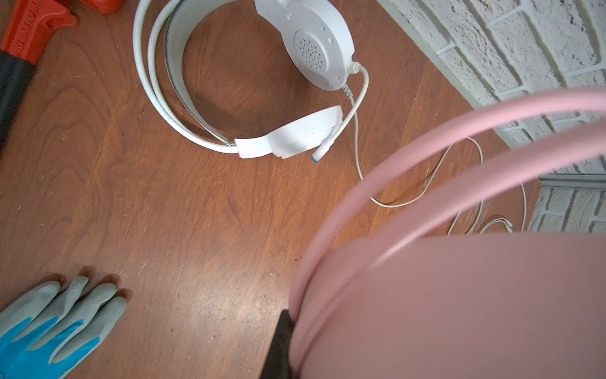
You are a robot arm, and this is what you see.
Depth estimate for point (180, 322), please. (Unit: cm) A rough figure will do. Answer: 28
i need the depth for point (186, 280)
(Unit: cm) A rough figure will do. Answer: 28
Between point (68, 336) and point (198, 218), how far is it? (Unit: cm) A rough figure will do. Answer: 16
